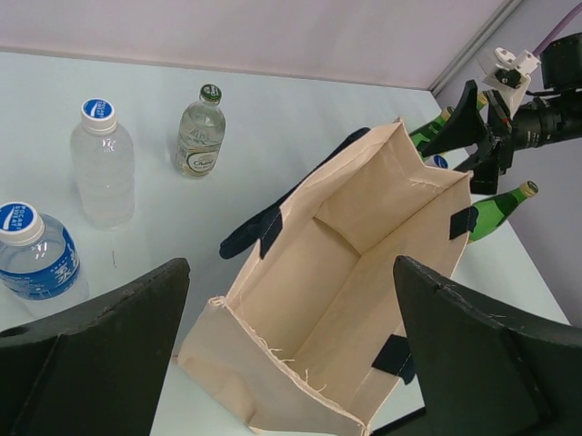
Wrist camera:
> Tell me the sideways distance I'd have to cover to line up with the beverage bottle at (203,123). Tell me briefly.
My estimate is 12.2 centimetres to the left.
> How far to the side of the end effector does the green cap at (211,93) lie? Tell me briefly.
It's 10.5 centimetres to the left.
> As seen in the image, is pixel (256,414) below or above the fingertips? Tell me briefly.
In the image, pixel (256,414) is below the fingertips.
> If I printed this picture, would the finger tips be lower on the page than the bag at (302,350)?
No.
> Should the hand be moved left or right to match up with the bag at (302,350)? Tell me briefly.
Right.
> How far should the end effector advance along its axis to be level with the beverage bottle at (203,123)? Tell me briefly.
Close to 33.3 centimetres.
